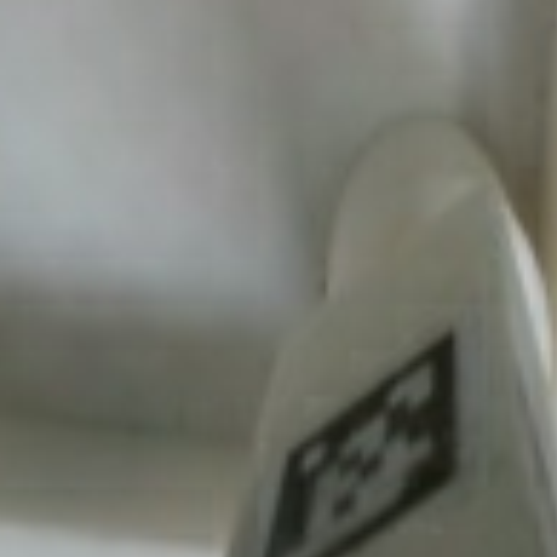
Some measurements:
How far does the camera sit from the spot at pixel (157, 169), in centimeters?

Its depth is about 15.6 cm.

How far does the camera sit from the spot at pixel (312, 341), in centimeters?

Roughly 11.9 cm.

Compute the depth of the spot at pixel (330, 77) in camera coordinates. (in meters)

About 0.152 m.

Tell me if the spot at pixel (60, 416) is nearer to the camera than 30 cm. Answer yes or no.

yes

